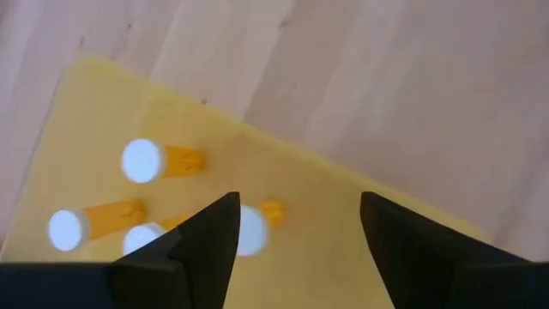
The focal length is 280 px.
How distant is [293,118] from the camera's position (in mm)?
206

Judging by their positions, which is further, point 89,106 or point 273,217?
point 89,106

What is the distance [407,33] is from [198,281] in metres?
0.199

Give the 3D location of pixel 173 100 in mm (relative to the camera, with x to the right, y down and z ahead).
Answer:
(-85, -46, 228)

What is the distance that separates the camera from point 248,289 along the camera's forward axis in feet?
0.695

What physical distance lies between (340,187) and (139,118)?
0.573 ft

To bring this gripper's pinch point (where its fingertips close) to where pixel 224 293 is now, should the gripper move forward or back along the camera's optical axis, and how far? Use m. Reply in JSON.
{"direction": "back", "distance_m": 0.023}

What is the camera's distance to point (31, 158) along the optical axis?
26.1cm

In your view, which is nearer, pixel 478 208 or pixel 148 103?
pixel 478 208

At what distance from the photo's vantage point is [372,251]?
96mm

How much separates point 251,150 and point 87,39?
0.611 ft

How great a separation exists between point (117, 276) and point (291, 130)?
17.5cm

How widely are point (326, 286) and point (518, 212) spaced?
0.436 feet

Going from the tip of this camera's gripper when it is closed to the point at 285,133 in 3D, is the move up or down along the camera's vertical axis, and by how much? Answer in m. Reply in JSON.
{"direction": "up", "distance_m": 0.036}

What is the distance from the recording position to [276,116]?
0.684ft

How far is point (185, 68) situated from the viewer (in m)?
0.226

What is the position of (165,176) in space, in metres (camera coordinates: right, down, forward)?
(-0.069, 0.012, 0.172)

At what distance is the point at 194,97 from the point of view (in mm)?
224

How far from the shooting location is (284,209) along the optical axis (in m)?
0.206

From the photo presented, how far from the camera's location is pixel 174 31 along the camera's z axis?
0.229m

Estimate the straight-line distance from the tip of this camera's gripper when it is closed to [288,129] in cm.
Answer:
10.5

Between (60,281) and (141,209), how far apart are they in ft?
0.703

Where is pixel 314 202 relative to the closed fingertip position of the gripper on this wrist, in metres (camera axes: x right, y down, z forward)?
(0.017, 0.014, 0.092)

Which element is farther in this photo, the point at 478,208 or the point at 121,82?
the point at 121,82

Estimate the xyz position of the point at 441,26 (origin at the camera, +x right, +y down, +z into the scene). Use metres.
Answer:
(0.110, -0.088, 0.184)
